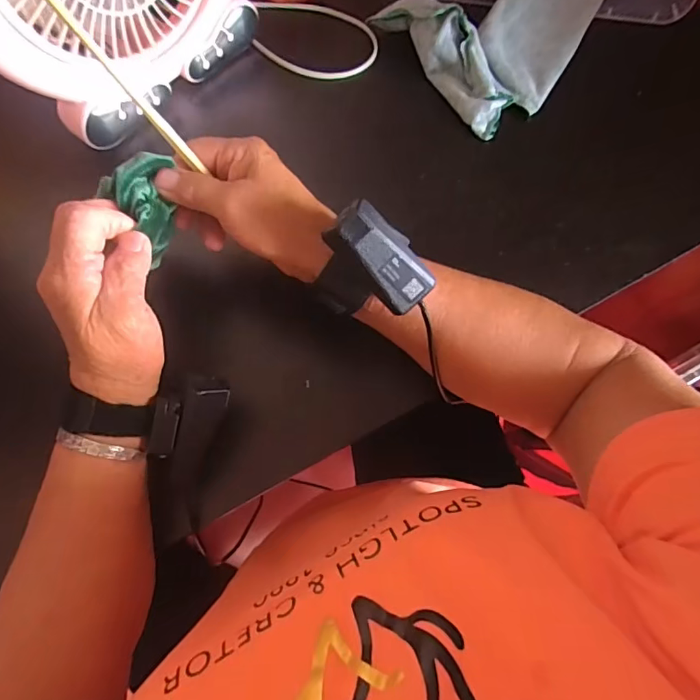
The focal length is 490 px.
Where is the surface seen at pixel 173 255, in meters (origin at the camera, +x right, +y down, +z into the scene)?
(-0.141, -0.076, 0.384)

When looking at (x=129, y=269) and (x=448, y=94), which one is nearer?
(x=129, y=269)

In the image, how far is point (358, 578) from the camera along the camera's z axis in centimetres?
23.3

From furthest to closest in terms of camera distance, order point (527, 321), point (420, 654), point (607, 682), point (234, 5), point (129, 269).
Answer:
point (234, 5) > point (527, 321) > point (129, 269) > point (420, 654) > point (607, 682)

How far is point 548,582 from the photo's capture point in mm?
197

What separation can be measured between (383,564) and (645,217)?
14.32 inches

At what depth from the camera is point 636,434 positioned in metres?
0.26

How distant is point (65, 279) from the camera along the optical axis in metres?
0.26

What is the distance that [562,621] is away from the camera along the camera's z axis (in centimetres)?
18.2

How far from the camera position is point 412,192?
1.415 feet

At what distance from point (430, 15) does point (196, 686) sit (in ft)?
1.67

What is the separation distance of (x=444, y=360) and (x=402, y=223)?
5.69 inches

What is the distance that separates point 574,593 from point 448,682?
0.186ft

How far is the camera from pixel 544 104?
1.474 feet

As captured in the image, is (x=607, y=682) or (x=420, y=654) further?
(x=420, y=654)

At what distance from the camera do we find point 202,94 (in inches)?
18.04

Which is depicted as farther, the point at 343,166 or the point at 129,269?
the point at 343,166

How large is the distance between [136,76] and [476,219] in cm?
31.2

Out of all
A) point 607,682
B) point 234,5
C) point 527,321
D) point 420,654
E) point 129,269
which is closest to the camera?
point 607,682

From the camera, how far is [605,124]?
1.468 feet

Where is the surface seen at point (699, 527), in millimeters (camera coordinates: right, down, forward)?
(141, 72, 206)

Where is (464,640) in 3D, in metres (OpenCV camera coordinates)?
(0.043, 0.109, 0.190)

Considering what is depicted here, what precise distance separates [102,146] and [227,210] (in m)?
0.21
